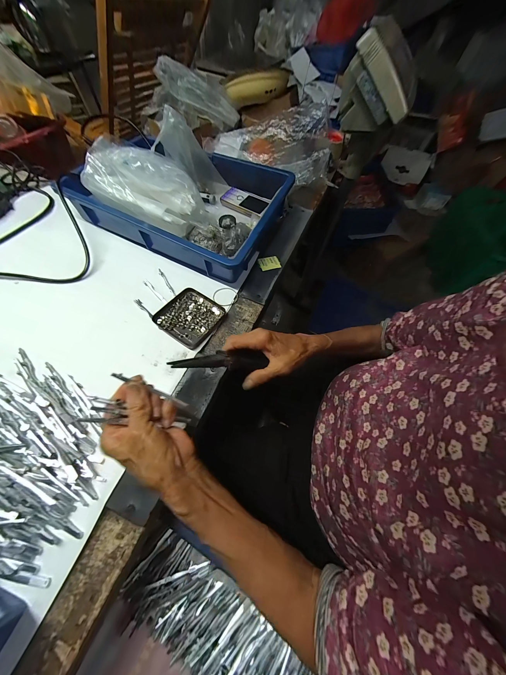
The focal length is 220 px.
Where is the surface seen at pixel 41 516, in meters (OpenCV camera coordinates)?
(-0.240, 0.203, 0.247)

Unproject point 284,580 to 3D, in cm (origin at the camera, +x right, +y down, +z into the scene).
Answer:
(2.9, 22.0, 19.7)

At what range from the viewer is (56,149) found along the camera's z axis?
798 mm

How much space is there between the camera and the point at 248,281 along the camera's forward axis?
444mm

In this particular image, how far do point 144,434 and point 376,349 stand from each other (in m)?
0.370

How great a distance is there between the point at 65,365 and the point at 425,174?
250.8 centimetres

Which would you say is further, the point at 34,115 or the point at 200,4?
the point at 200,4

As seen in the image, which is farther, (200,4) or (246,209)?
(200,4)

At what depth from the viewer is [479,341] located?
0.205 m

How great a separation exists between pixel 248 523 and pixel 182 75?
1132 millimetres

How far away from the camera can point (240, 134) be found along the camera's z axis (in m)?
0.589

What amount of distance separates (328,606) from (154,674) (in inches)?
13.70

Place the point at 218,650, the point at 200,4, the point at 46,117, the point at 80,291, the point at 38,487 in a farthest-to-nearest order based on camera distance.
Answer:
the point at 200,4
the point at 46,117
the point at 80,291
the point at 218,650
the point at 38,487

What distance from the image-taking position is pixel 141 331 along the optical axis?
14.89 inches

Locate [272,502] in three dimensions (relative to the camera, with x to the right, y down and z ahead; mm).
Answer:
(36, 300, 396)

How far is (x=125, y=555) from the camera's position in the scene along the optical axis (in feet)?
0.791

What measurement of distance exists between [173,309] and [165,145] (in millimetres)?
353

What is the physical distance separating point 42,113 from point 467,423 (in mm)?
1272

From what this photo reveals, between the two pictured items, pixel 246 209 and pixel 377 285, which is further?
pixel 377 285

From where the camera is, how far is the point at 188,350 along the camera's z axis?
36.2 cm

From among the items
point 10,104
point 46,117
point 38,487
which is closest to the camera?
point 38,487

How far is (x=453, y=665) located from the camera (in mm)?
124

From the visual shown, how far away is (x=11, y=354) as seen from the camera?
1.131 feet
